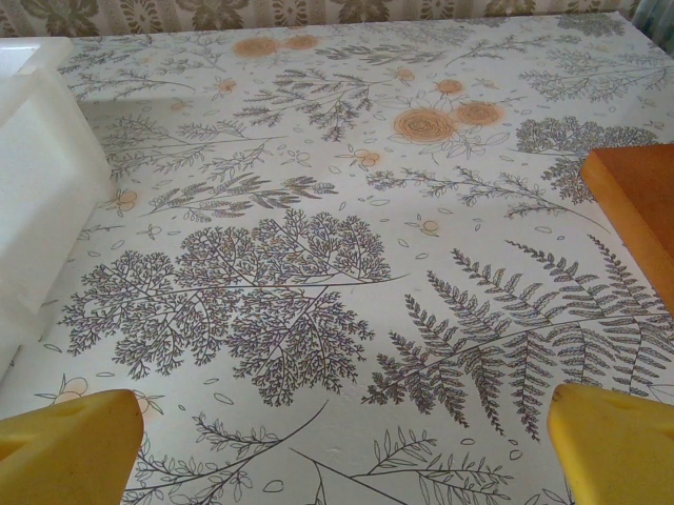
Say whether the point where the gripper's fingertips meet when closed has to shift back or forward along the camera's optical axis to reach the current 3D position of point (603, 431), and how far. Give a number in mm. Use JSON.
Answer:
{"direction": "back", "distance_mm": 17}

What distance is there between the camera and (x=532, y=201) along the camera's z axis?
23.0 cm

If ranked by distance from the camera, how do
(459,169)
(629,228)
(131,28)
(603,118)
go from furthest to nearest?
(131,28)
(603,118)
(459,169)
(629,228)

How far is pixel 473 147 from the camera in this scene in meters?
0.262

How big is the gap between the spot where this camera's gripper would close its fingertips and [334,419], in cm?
7.1

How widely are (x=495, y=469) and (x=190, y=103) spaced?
29.8cm

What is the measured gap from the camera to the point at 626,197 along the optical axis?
0.677 feet

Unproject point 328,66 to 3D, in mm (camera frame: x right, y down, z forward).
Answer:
(-10, -151, 334)

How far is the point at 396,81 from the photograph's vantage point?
317mm

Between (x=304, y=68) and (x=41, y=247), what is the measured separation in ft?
0.761

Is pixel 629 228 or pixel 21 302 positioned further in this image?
pixel 629 228

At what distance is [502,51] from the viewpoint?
34.5 centimetres

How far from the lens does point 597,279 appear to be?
0.195 meters

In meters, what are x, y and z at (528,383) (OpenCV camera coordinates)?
(0.076, 0.053, 0.164)

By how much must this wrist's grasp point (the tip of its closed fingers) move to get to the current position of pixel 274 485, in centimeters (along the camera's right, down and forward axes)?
(-2.4, 4.7, 5.1)

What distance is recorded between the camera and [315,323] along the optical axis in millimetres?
185

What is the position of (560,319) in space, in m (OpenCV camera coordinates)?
(0.098, 0.030, 0.182)

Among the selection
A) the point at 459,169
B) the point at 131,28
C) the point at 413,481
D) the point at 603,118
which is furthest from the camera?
the point at 131,28

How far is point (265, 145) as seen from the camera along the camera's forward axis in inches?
10.58

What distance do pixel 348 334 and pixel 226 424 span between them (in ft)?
0.199

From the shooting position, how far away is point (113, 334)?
184 mm

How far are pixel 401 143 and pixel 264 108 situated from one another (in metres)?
0.105

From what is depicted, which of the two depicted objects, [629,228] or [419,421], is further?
[629,228]

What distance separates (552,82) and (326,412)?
0.971 feet

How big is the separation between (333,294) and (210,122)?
0.171 meters

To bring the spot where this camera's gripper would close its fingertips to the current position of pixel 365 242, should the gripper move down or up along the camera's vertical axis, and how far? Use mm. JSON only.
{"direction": "up", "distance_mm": 41}

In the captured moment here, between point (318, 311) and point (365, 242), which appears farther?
point (365, 242)
